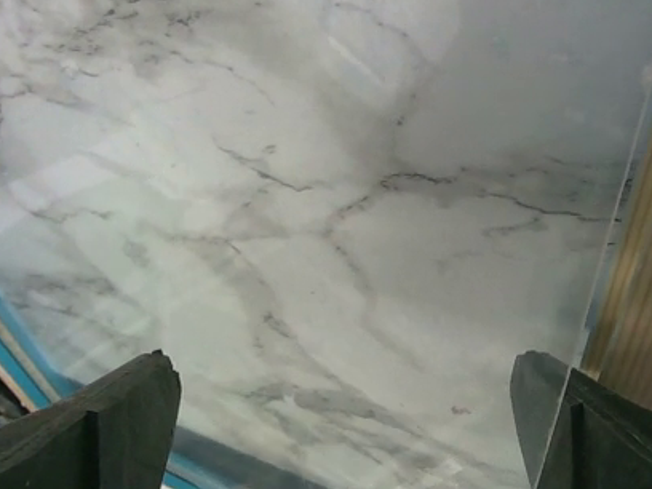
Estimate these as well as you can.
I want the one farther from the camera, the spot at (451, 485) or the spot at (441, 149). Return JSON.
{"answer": "spot at (451, 485)"}
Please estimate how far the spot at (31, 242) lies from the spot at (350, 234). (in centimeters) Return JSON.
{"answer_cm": 17.3}
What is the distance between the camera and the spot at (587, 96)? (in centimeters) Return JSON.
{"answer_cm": 11.3}
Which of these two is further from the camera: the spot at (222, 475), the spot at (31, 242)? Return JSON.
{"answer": "spot at (222, 475)"}
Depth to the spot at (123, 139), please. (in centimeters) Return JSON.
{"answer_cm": 19.5}
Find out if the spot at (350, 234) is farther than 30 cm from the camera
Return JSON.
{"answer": false}
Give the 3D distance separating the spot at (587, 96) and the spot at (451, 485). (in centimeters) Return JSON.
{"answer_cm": 17.4}
